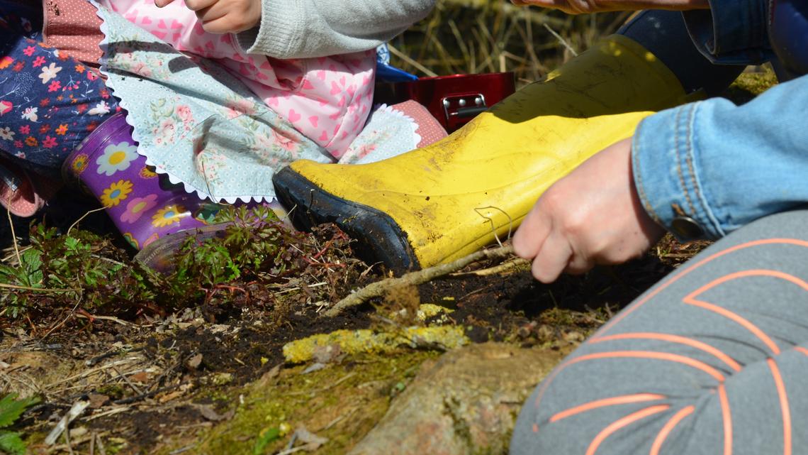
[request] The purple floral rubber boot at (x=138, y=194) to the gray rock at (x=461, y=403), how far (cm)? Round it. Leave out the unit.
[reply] 50
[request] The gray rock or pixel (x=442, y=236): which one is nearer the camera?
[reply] gray rock
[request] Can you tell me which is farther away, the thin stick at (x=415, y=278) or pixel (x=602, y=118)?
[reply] pixel (x=602, y=118)
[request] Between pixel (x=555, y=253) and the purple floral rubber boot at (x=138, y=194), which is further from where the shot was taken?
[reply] purple floral rubber boot at (x=138, y=194)
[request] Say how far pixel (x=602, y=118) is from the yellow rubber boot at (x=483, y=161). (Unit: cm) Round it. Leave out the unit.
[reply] 12
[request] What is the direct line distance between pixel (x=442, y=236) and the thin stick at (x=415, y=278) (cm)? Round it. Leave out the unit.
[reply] 7
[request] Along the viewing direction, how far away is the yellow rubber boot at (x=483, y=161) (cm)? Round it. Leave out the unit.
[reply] 106
